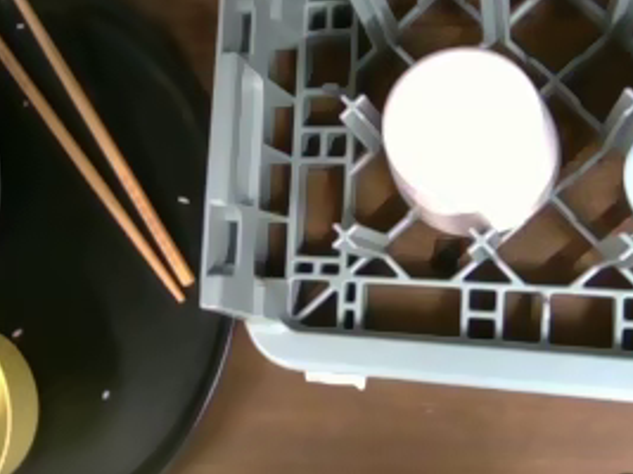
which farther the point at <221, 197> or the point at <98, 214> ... The point at <98, 214>
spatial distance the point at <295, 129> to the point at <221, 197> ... 96 millimetres
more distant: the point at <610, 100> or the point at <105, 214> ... The point at <105, 214>
